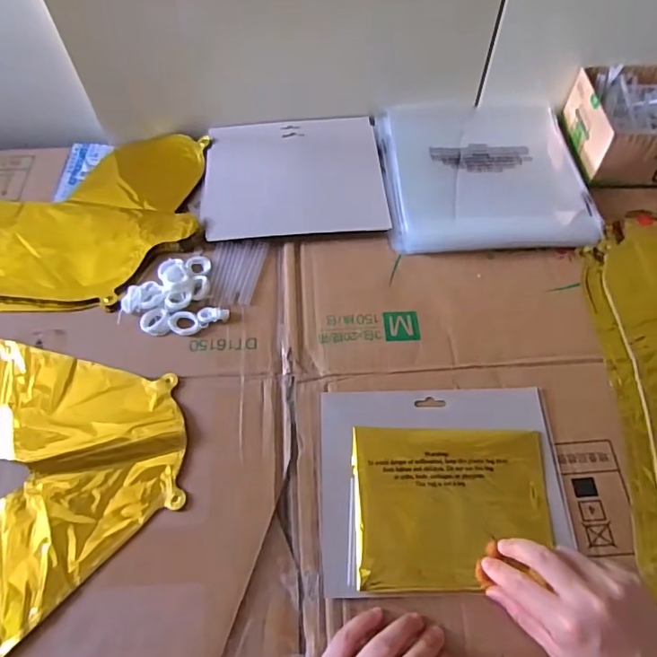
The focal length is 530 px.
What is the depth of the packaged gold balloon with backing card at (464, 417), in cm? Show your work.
Edge pixels: (320, 508), (569, 510)
Actual size ≈ 20.4 cm
Size in pixels = √((569 - 320)² + (510 - 508)²) = 249 px
Depth = focal length × actual size / size in pixels = 530 × 20.4 / 249 = 43.4 cm
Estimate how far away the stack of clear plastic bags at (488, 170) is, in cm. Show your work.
Edge pixels: (385, 190), (583, 180)
Actual size ≈ 22.5 cm
Size in pixels = √((583 - 385)² + (190 - 180)²) = 198 px
Depth = focal length × actual size / size in pixels = 530 × 22.5 / 198 = 60.2 cm
